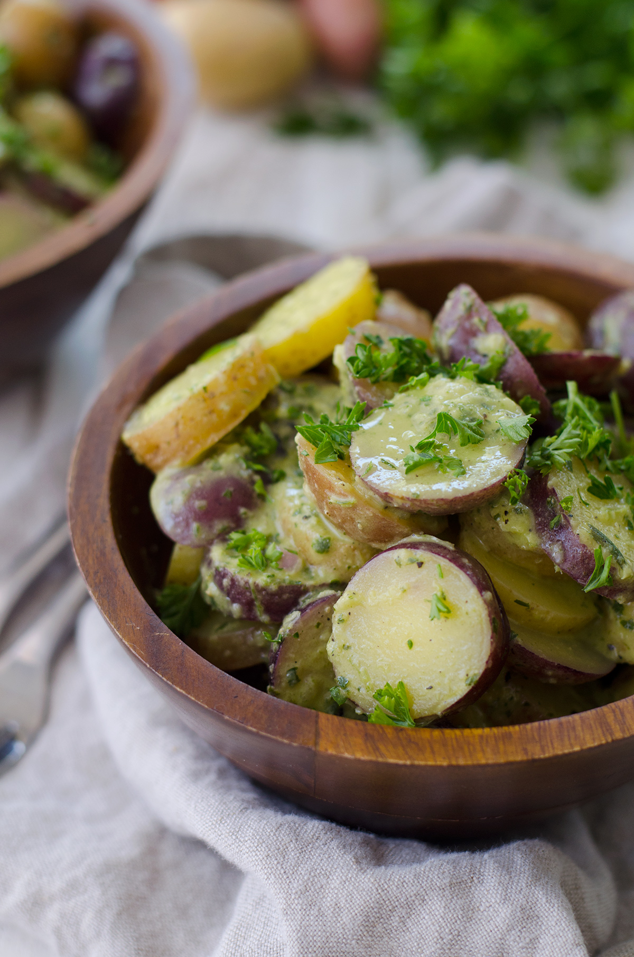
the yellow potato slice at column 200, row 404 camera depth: 33.3 cm
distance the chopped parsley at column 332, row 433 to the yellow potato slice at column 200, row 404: 4.2 cm
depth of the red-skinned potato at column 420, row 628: 29.5 cm
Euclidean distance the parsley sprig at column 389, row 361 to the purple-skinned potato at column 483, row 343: 2.4 cm
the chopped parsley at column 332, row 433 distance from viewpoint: 30.9 cm
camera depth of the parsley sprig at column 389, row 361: 32.4 cm
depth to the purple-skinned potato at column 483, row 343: 32.8 cm
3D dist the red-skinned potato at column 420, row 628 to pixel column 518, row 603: 2.8 cm
